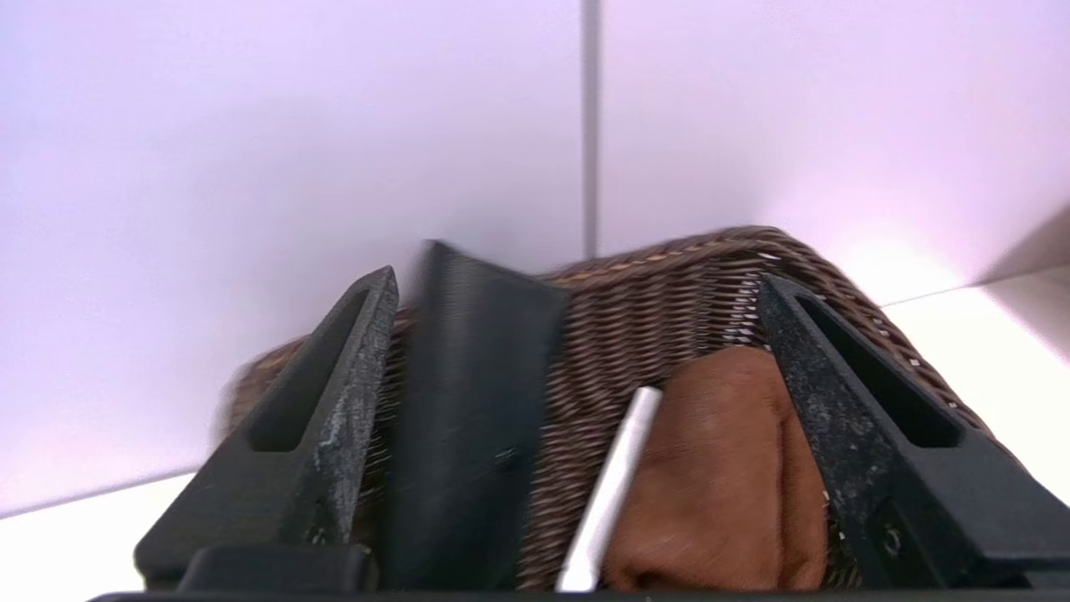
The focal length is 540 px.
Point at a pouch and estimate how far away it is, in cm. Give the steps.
Position in the image: (469, 418)
Edges: (397, 413), (542, 438)
Size in pixels = √((542 - 397)² + (438 - 413)²) = 147 px
True size ≈ 6.4 cm
Depth = focal length × true size / size in pixels = 540 × 6.4 / 147 = 23.5 cm
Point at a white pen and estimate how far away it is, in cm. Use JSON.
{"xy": [614, 494], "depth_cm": 28.4}
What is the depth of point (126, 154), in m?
0.19
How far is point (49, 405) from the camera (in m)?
0.27
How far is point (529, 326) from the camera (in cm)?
24.0
